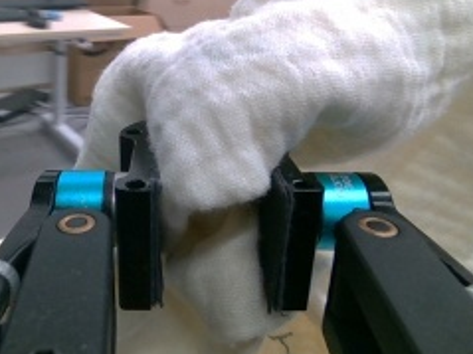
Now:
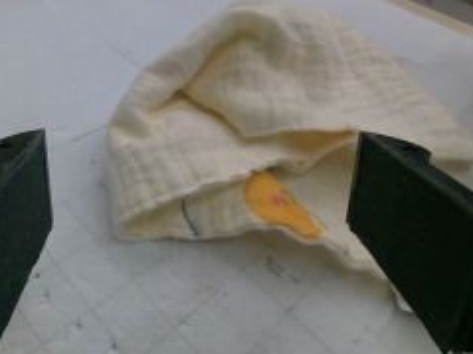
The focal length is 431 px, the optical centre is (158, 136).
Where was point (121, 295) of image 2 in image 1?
out of view
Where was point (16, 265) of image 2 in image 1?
on the gripper
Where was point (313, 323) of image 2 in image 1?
out of view
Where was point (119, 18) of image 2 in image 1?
hidden
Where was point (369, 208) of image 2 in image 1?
on the gripper
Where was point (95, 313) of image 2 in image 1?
out of view
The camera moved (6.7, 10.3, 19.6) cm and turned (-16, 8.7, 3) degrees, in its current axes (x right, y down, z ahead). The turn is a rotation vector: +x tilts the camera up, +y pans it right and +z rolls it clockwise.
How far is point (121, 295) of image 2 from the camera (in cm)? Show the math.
In image 1: out of view, so can't triangulate
Depth ≈ 16.3 cm
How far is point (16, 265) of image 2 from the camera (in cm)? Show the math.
In image 1: it moves with the camera, so can't triangulate
Depth ≈ 8.1 cm
